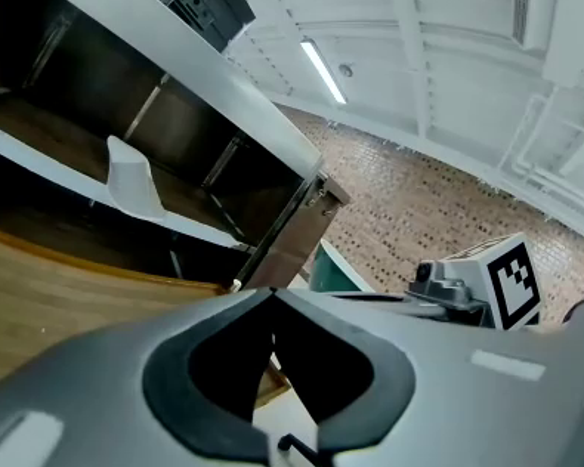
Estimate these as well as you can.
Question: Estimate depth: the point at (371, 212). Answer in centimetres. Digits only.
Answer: 332.8

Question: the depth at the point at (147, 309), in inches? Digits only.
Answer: 14.4

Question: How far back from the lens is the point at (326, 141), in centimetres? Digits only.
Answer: 445.3

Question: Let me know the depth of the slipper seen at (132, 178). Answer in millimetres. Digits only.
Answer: 363

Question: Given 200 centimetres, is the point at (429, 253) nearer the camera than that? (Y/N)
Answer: N.

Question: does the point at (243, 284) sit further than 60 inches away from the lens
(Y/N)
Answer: N.

